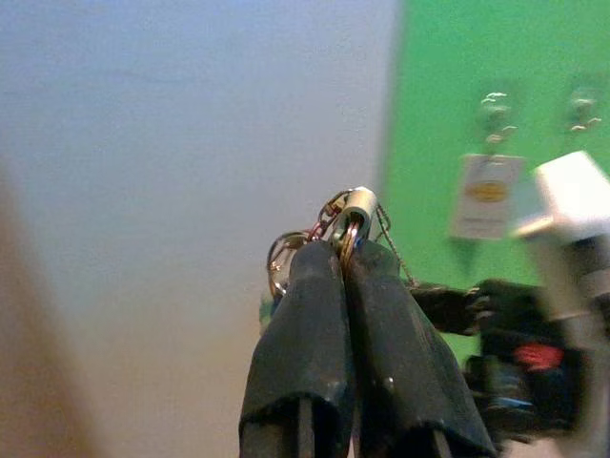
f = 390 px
Tell me if the yellow label located at (x=487, y=195) is farther away than the surface at (x=546, y=242).
yes
Say the depth of the surface at (x=89, y=33). Measure in mm.
262 mm
The surface at (x=70, y=88) vs the surface at (x=522, y=101), which is nearer the lens?
the surface at (x=70, y=88)
Determine whether the surface at (x=339, y=81) is positioned at a distance of less than 800 mm from the camera.
yes
Is the surface at (x=506, y=101) nearer the camera than the surface at (x=389, y=310), or is it the reverse?
the surface at (x=389, y=310)
